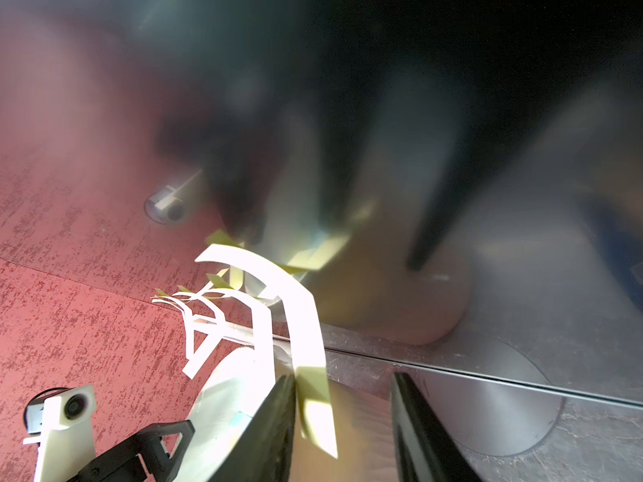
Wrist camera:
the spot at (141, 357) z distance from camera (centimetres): 68.1
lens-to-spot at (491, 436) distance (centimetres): 33.2
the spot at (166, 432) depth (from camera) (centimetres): 32.5
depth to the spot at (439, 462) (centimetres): 6.0
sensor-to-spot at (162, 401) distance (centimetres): 69.1
